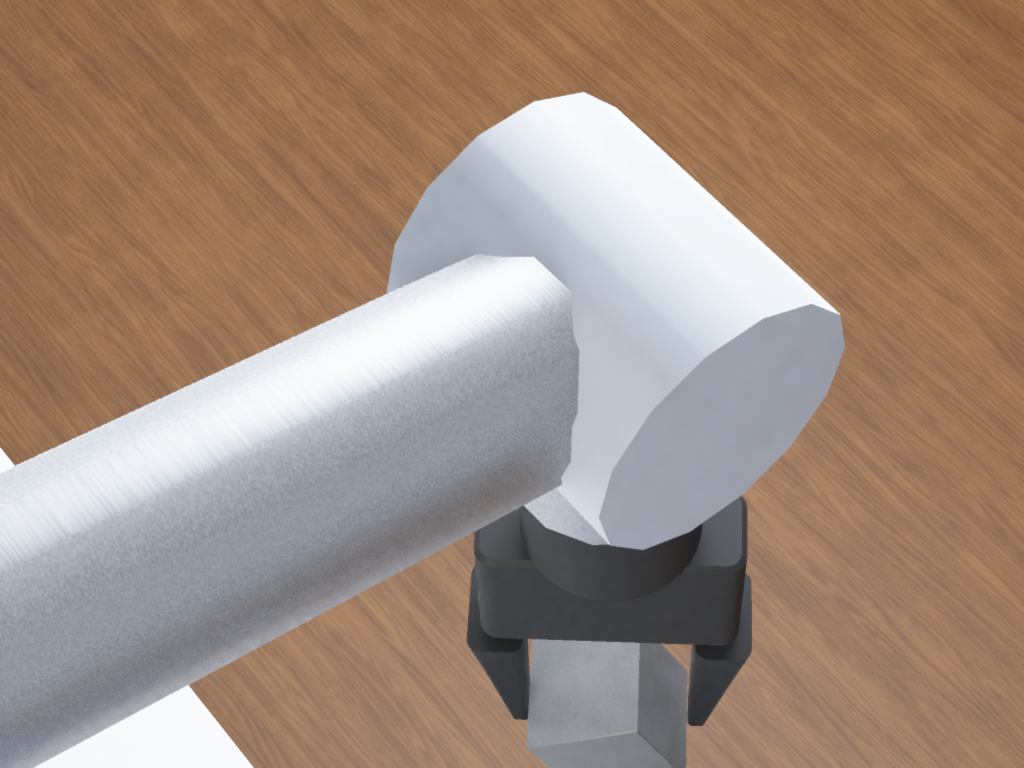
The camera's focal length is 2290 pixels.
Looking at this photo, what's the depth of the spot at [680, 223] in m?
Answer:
From the lens, the spot at [680, 223] is about 0.61 m away.
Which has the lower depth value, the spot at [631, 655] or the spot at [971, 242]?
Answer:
Comparing the spot at [631, 655] with the spot at [971, 242], the nearer to the camera is the spot at [631, 655].
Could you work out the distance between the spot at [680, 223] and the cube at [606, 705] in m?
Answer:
The spot at [680, 223] and the cube at [606, 705] are 0.27 m apart.
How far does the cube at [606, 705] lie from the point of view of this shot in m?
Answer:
From where the picture was taken, the cube at [606, 705] is about 0.84 m away.
